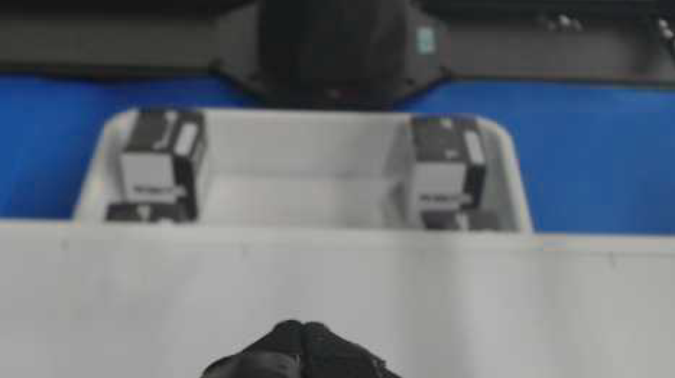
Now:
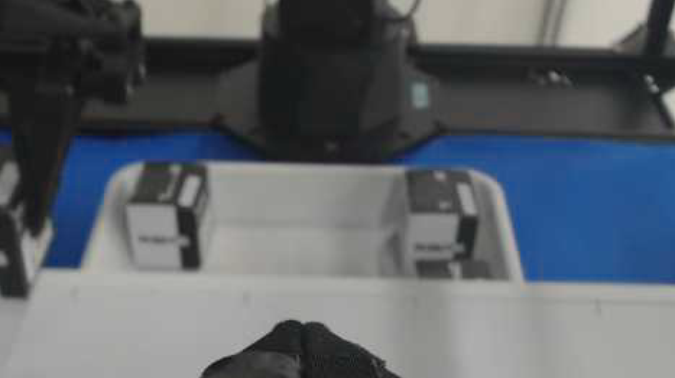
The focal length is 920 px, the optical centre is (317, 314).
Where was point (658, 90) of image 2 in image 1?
[672, 35]
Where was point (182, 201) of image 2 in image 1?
[179, 149]
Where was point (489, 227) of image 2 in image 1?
[497, 176]
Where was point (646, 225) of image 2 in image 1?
[660, 175]
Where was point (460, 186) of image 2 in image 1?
[467, 134]
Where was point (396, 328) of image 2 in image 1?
[400, 282]
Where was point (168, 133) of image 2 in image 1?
[164, 79]
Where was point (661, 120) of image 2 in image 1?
[674, 66]
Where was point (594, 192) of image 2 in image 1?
[606, 141]
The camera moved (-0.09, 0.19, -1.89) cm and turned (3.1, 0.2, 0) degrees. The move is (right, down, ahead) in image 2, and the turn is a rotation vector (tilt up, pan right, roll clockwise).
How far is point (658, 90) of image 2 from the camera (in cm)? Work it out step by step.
In image 1: (672, 35)
Lens distortion: small
With the camera's turn undone = (672, 35) rotated by (-3.1, -0.2, 0) degrees = (663, 89)
Disparity in x = 663 − 658 = 5 px, too small to triangulate
Depth by eye ≈ 89.1 cm
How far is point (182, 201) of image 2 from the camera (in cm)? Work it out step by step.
In image 1: (179, 149)
Lens distortion: small
With the camera's turn undone = (179, 149) rotated by (-3.1, -0.2, 0) degrees = (177, 200)
Disparity in x = 177 − 182 = -5 px, too small to triangulate
Depth by eye ≈ 61.8 cm
